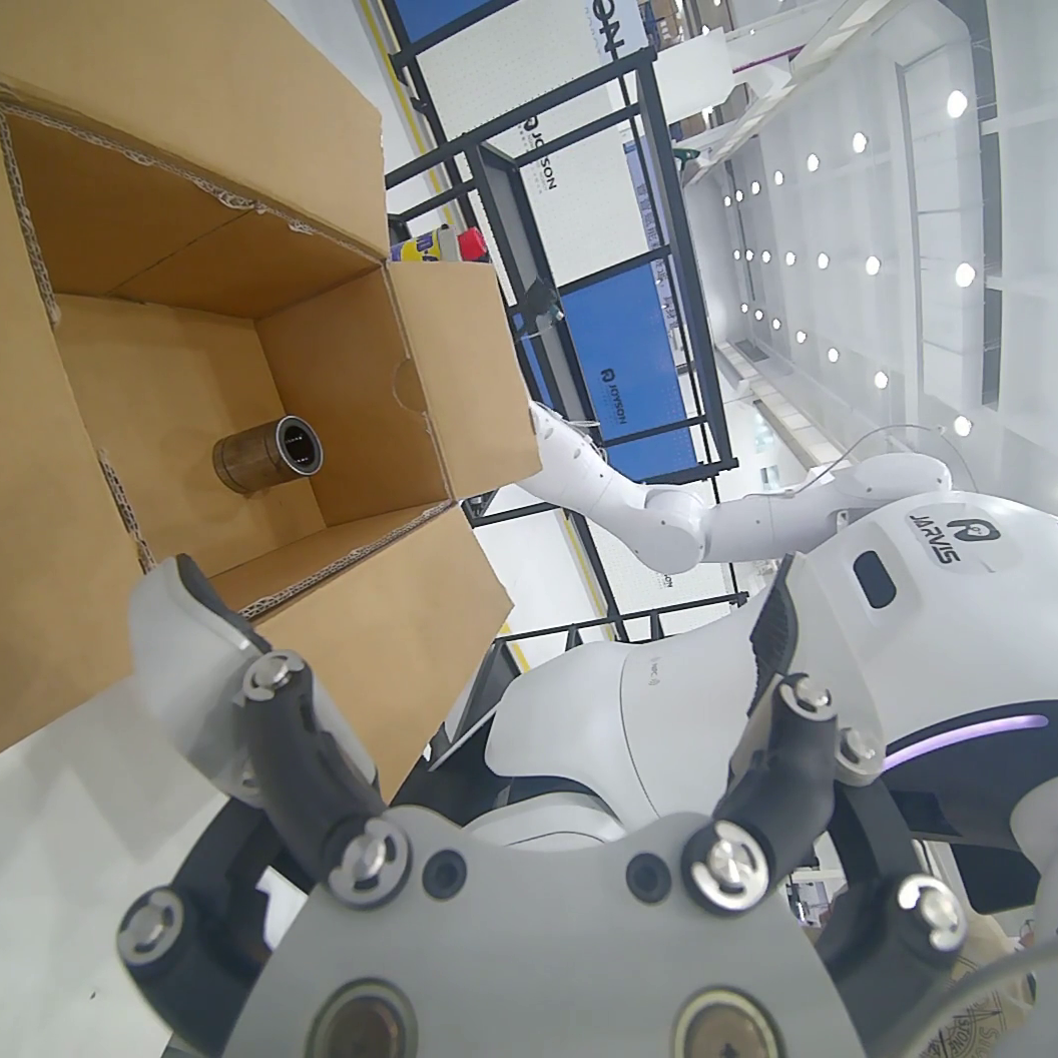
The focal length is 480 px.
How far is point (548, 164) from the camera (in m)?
2.534
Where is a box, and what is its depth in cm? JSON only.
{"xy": [163, 270], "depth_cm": 31.5}
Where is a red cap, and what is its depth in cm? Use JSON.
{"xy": [471, 240], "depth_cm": 61.4}
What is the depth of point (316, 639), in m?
0.252
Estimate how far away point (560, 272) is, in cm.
285.5
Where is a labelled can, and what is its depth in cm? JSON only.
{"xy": [284, 450], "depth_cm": 37.8}
